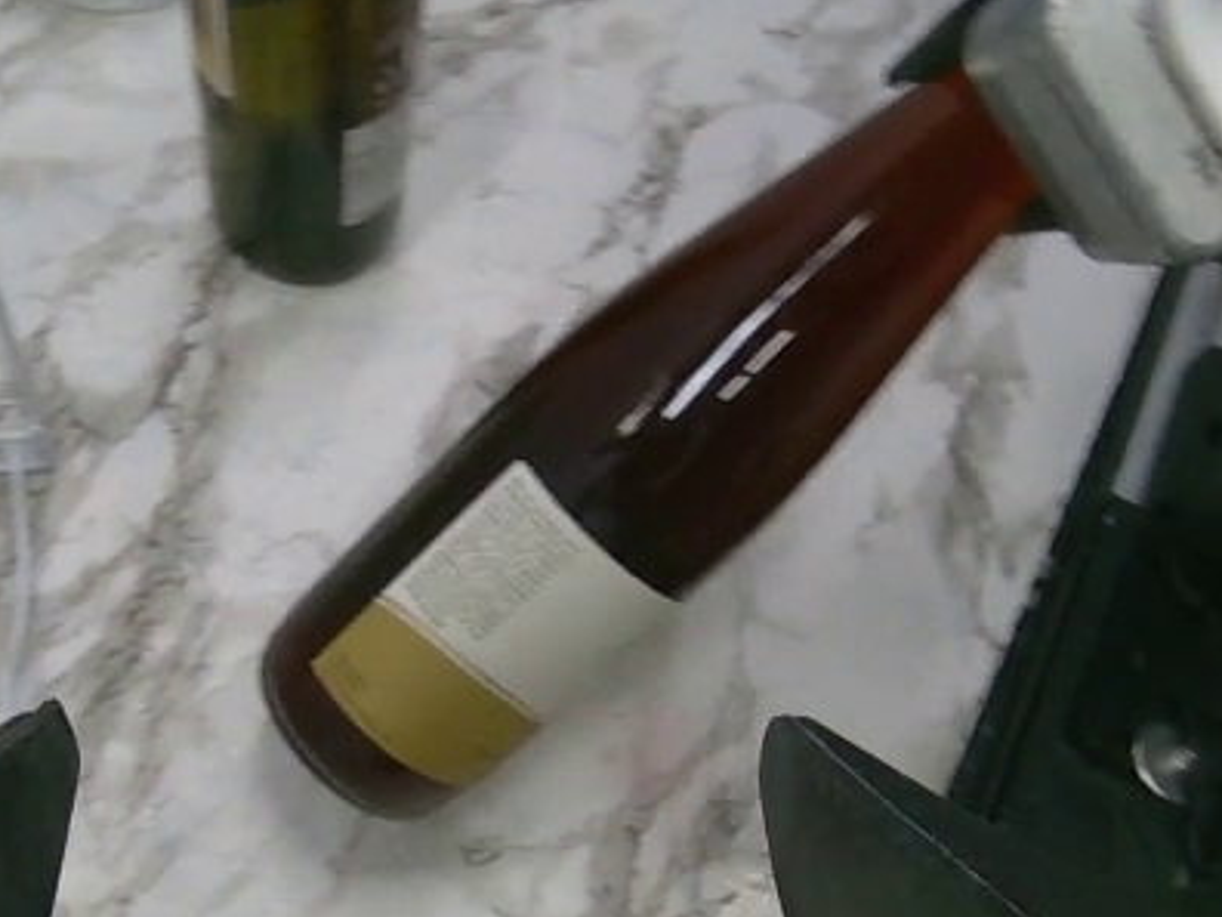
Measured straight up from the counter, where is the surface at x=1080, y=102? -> approx. 27.5 cm
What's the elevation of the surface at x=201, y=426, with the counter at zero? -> approx. 0.0 cm
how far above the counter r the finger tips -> approx. 23.2 cm
